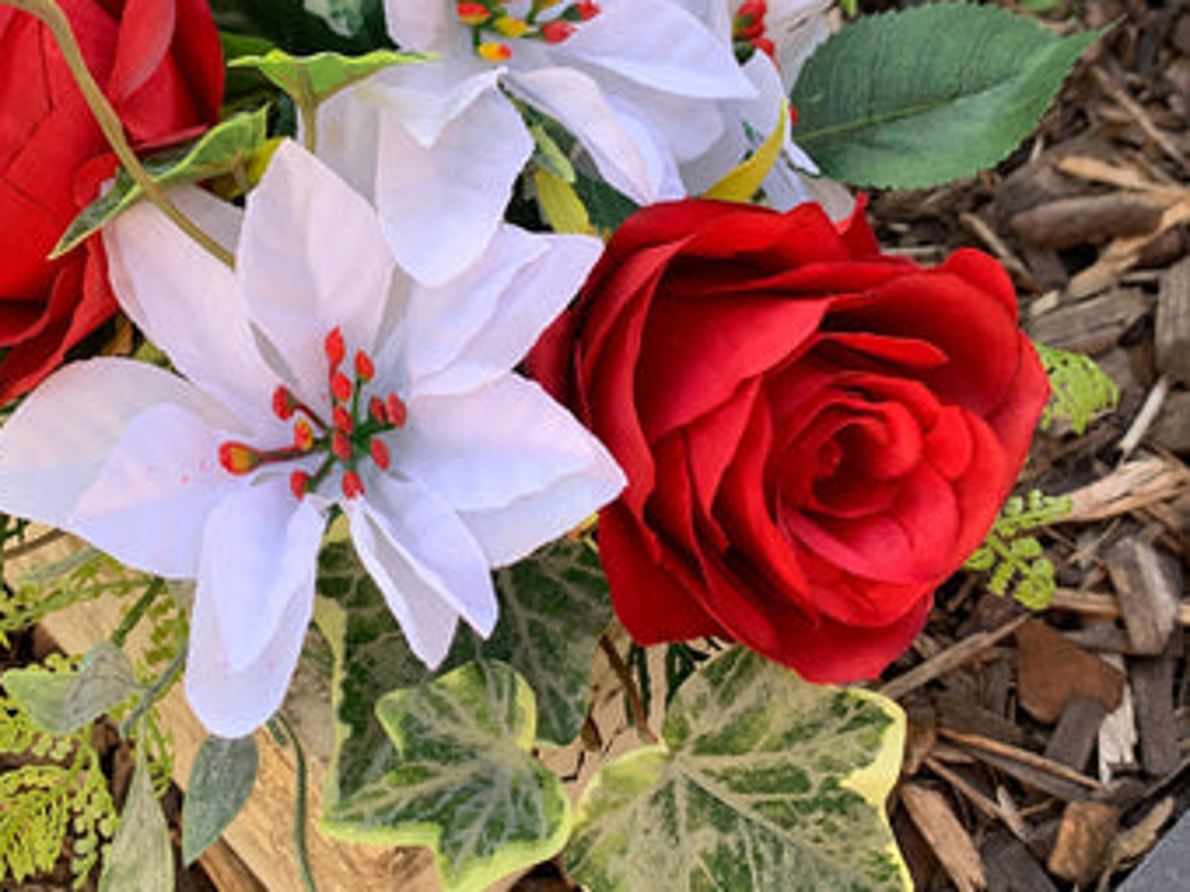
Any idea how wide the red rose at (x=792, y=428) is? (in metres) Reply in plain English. Probably around 0.090 metres.
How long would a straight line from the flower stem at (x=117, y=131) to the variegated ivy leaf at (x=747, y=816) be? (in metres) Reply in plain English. They're about 0.206 metres apart.
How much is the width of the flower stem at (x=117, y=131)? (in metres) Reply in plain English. Probably around 0.003 metres.
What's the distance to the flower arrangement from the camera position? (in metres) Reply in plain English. It's about 0.614 metres away.
